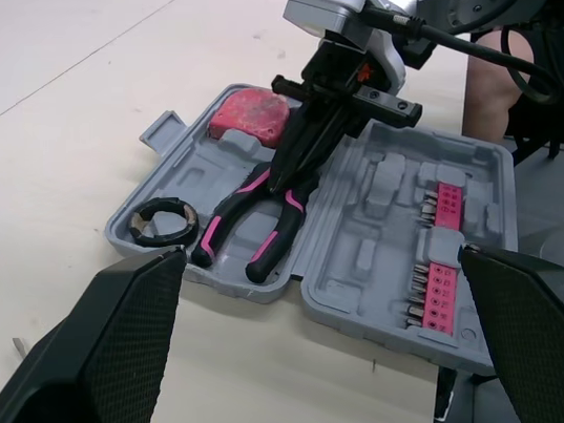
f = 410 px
Compute the depth of the open tool case at (371, 215) in camera coordinates. No need to be exact. -> About 281 mm.
So how far away from us is the surface at (358, 207) in this picture? No need to be exact. -> About 285 mm.
What's the z-distance of the surface at (480, 254) from the camera? No need to be exact. -> About 94 mm.
Can you tell how far the surface at (267, 255) is from the camera? No need to be exact. -> About 237 mm.
